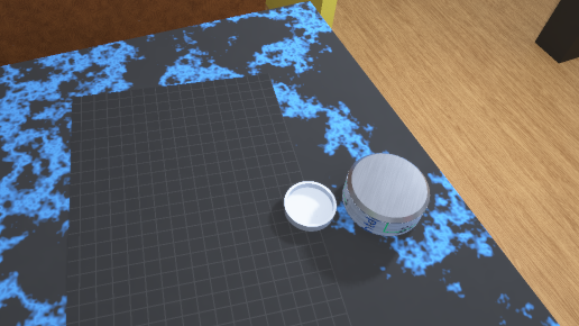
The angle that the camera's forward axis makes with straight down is 36 degrees.
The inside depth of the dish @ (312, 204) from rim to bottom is 0.3 inches.
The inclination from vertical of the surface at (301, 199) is 90 degrees.
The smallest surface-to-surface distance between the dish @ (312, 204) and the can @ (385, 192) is 0.4 inches.
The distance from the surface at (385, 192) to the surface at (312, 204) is 3.0 inches.
